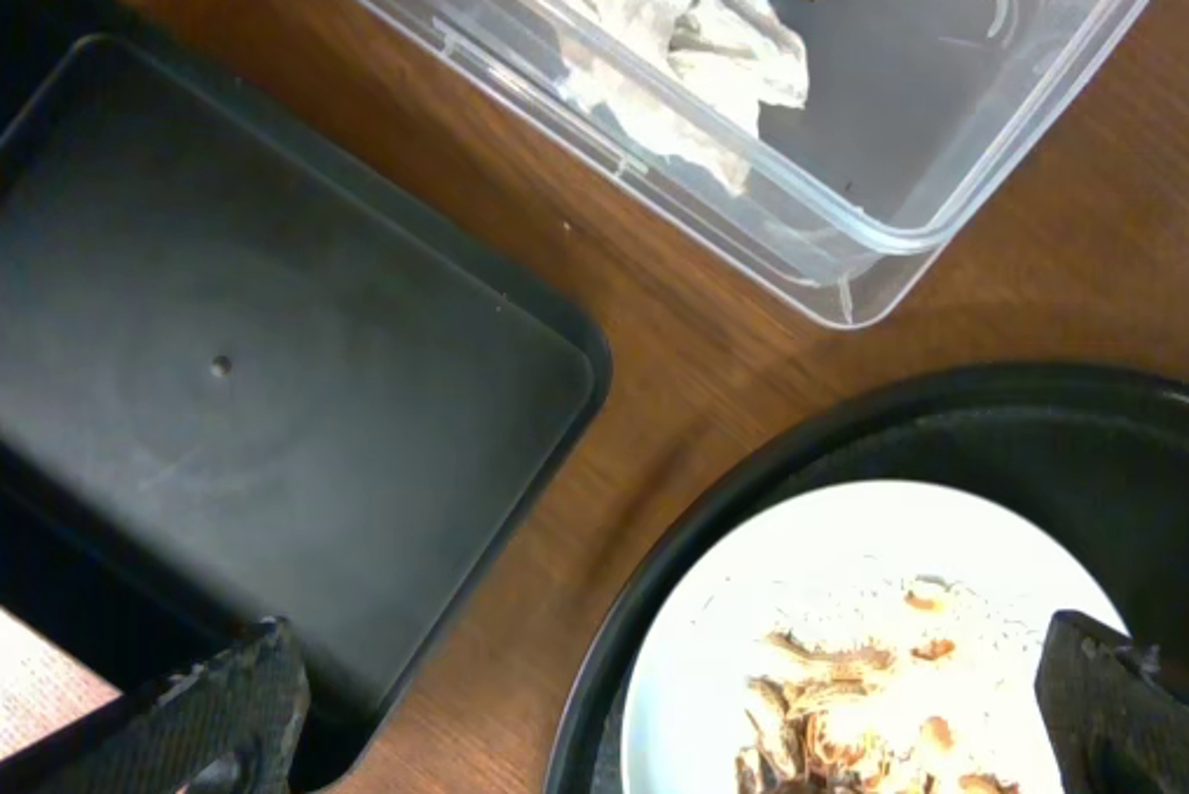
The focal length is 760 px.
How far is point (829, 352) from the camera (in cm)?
29.9
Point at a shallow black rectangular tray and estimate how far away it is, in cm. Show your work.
Pixel: (267, 394)
Edge pixels: (0, 601), (313, 134)
Size in pixels = √((313 - 0)² + (601 - 134)²) = 562 px
True size ≈ 19.6 cm
Distance = focal length × true size / size in pixels = 760 × 19.6 / 562 = 26.5 cm
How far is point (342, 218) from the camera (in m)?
0.299
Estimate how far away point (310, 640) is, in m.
0.284
